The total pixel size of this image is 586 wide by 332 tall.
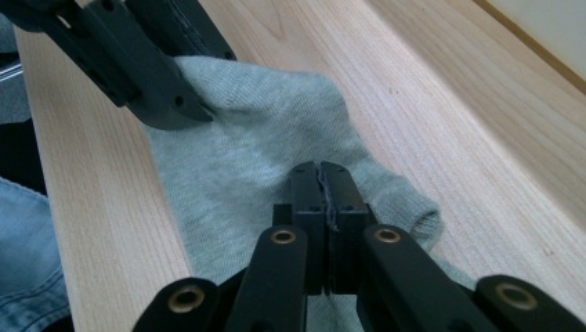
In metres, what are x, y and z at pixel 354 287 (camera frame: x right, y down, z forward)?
(0.014, 0.028, 0.069)

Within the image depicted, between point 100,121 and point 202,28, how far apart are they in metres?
0.078

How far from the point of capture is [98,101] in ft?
0.462

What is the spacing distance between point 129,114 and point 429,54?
0.457ft

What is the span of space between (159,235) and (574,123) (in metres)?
0.167

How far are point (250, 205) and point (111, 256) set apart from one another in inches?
2.47

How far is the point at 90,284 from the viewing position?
109mm

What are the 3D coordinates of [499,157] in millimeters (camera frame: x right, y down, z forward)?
(80, -3, 115)

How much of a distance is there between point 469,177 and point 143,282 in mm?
126

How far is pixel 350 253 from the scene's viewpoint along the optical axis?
67 millimetres

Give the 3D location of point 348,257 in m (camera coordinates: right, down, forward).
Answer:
(0.013, 0.021, 0.067)

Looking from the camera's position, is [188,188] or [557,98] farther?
[557,98]

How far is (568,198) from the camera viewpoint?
0.107m

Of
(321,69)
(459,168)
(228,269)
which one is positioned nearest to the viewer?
(228,269)

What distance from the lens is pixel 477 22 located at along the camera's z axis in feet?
0.459

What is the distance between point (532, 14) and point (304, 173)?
12.2cm

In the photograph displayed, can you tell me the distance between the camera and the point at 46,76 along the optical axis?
14.9 centimetres

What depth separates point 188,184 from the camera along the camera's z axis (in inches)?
3.92

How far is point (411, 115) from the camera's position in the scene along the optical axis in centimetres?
12.4

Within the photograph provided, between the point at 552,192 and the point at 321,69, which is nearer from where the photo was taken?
the point at 552,192

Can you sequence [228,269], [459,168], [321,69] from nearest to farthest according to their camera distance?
1. [228,269]
2. [459,168]
3. [321,69]

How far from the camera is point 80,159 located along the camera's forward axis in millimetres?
130
